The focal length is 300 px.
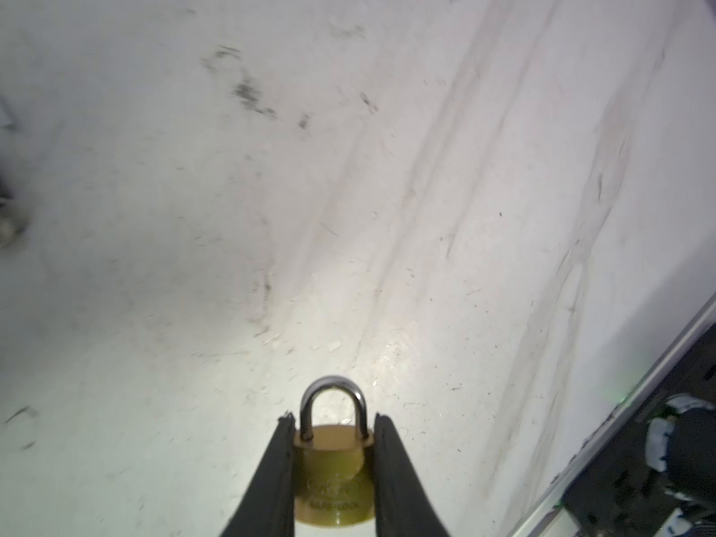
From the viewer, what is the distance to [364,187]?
0.643 feet

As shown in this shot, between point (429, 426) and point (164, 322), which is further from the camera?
point (429, 426)

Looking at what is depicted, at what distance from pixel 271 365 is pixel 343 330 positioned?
0.049 metres

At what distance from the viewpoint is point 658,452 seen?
0.791 feet

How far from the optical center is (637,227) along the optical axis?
25.2 centimetres

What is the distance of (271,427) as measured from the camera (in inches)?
7.19

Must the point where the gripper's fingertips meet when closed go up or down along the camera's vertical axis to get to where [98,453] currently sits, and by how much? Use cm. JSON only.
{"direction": "down", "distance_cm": 4.7}

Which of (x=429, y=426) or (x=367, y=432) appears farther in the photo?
(x=429, y=426)

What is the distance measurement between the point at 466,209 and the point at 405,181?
0.048 m

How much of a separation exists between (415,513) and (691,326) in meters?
0.335

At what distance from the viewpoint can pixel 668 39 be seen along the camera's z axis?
258 mm

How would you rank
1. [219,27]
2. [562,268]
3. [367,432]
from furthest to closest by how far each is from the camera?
[562,268] > [219,27] > [367,432]

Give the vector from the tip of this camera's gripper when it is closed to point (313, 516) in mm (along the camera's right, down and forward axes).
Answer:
(-2, -1, -30)

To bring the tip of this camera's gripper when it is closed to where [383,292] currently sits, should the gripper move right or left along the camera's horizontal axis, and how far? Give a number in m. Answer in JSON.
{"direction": "right", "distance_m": 0.024}

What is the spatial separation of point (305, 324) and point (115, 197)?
0.419ft

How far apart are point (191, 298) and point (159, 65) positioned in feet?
0.415

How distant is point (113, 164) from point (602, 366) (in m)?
0.356

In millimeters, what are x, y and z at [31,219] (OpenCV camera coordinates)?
(-175, -25, 149)

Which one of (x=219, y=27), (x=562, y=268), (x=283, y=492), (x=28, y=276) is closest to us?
(x=283, y=492)

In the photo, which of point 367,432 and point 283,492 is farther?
point 367,432

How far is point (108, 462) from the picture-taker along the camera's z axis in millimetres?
161

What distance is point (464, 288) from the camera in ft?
0.704

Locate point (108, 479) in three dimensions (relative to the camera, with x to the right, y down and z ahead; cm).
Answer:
(-14.0, 11.0, 16.1)

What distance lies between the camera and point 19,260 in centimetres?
14.8

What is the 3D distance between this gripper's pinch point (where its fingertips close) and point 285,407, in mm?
102

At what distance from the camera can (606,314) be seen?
24.6 cm

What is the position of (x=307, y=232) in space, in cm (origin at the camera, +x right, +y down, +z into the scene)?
(-3.2, -2.1, 18.7)
